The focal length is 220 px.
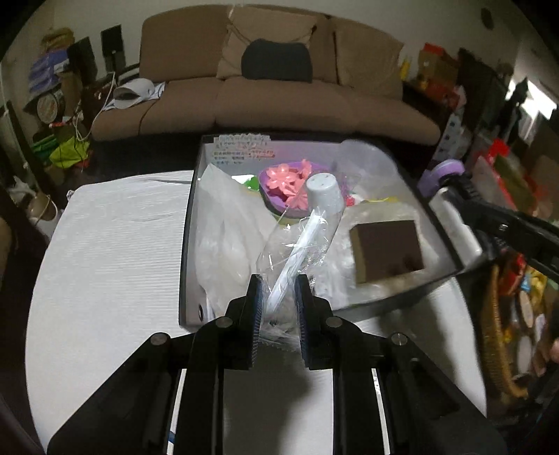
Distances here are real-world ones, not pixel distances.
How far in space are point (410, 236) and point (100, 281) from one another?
17.86 inches

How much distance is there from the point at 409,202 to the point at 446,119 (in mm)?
1250

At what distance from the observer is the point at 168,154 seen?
0.801m

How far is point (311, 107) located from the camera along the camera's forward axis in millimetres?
788

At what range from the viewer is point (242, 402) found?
0.186 meters

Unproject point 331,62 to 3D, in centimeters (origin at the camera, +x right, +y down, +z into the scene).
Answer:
(33.3, -101.0, 102.5)

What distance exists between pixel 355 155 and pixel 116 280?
441 millimetres

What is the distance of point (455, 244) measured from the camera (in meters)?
0.303

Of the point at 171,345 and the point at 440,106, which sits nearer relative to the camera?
the point at 171,345

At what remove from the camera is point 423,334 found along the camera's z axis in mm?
248

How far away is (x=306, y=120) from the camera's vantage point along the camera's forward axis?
0.786 metres

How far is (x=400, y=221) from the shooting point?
24.2cm

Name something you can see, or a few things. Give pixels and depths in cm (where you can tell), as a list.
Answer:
- black box (186,224): 20.3 cm
- bagged scoop (303,233)

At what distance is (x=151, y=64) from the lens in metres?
0.856

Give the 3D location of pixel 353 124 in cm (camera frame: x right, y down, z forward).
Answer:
(33.3, -44.6, 83.5)

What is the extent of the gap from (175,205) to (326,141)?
0.941ft

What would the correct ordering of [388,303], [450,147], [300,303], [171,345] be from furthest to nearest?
[450,147], [388,303], [300,303], [171,345]

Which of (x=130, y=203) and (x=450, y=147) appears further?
(x=450, y=147)
